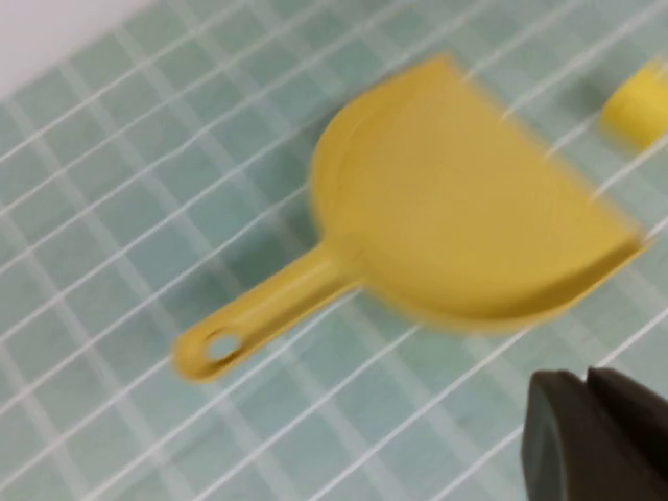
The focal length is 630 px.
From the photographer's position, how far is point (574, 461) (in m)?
0.080

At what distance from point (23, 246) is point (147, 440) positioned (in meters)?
0.177

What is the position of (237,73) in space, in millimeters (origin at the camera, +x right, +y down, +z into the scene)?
(-72, -143, 487)

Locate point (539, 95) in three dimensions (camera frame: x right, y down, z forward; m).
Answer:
(0.144, -0.113, 0.437)

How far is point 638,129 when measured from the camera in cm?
40.9

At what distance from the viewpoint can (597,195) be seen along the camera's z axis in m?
0.407

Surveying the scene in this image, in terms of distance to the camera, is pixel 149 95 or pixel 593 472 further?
pixel 149 95

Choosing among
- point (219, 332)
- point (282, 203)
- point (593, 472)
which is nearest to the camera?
point (593, 472)

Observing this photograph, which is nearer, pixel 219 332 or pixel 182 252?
pixel 219 332

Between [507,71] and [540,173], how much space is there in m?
0.083

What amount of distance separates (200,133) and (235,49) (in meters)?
0.076

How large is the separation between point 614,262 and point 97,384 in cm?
34.2

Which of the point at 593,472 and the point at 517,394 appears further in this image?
the point at 517,394

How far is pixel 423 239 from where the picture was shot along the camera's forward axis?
41.3cm

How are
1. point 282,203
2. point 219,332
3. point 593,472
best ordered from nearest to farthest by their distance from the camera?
1. point 593,472
2. point 219,332
3. point 282,203

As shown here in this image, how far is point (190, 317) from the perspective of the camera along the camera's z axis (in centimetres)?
42.7

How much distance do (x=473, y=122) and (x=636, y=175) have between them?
4.31 inches

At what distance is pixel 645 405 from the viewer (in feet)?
0.311

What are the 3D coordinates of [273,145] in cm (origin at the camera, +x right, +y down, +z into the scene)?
(-4.1, -8.3, 46.0)

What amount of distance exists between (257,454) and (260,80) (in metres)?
0.273

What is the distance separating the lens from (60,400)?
0.425 m

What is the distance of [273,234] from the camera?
0.436 metres

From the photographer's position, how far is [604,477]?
0.250ft
